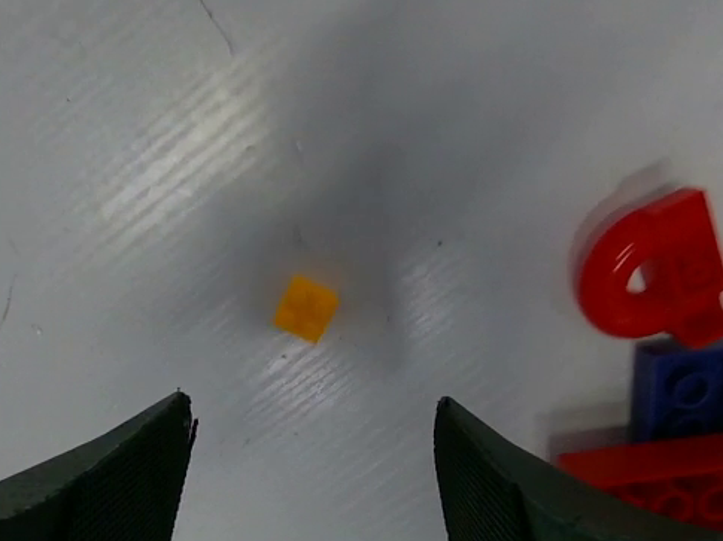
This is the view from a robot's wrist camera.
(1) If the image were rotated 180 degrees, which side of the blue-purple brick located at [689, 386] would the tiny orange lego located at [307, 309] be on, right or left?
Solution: Right.
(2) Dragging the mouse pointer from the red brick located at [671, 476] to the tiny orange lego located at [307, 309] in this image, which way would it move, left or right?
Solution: Left.
